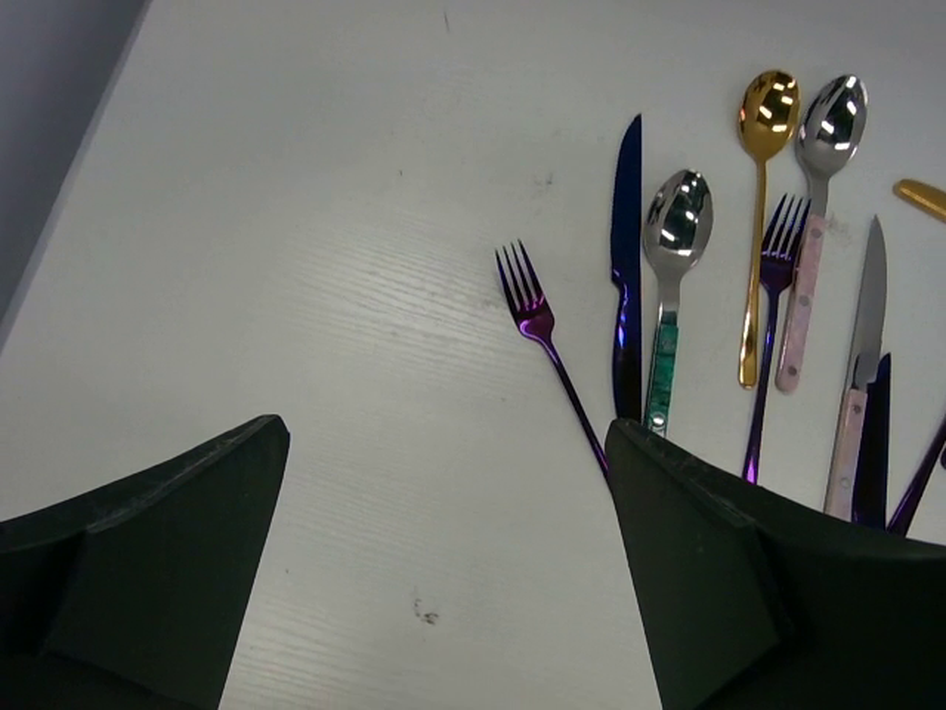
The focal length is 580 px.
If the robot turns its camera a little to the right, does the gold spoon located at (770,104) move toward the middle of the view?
Yes
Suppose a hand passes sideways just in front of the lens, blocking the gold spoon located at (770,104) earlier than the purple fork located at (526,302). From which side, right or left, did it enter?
Right
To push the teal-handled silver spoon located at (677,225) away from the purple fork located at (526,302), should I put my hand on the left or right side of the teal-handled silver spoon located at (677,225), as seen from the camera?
Left
